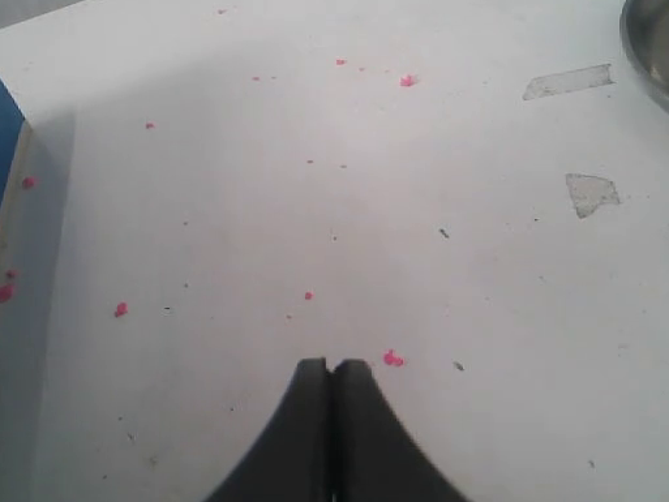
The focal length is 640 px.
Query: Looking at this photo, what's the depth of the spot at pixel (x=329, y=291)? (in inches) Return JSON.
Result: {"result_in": 12.2}
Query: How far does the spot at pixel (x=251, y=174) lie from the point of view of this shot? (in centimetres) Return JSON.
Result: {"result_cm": 38.7}
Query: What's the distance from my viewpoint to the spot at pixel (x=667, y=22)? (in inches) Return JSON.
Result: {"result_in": 15.5}
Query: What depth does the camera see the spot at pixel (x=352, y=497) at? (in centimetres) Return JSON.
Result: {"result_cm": 7.6}
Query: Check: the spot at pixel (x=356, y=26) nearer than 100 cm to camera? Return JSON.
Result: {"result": true}
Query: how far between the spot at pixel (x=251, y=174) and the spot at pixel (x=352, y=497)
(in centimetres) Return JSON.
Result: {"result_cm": 32.4}
